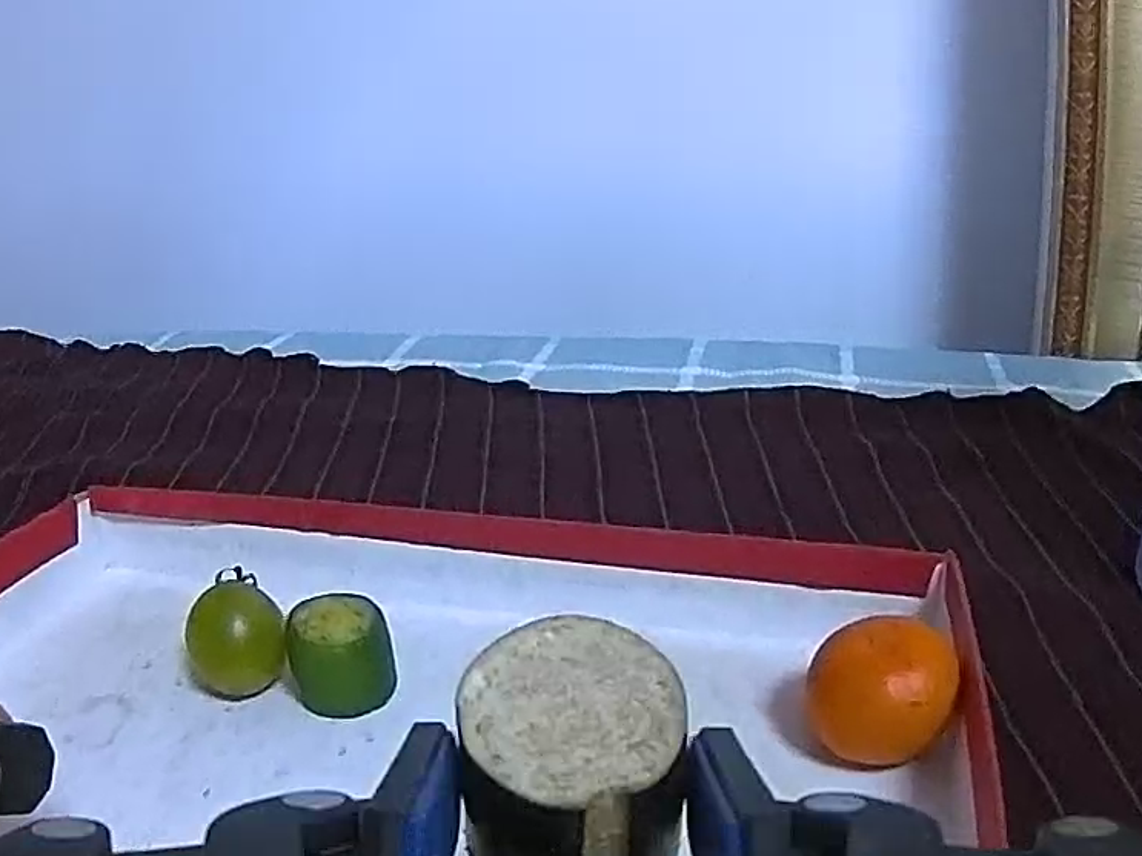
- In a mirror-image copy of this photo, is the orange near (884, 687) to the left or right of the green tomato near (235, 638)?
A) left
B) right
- A)
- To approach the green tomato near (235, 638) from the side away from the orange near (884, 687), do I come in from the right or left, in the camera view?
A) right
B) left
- B)
